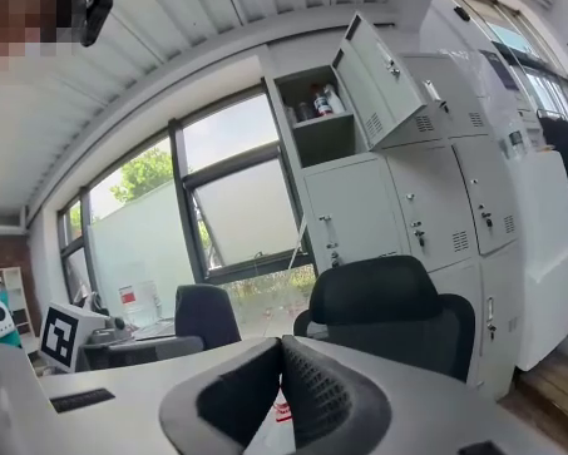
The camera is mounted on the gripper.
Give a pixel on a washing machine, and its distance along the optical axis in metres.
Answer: Not in this picture.
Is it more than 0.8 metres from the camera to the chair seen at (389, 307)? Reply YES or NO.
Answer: NO.
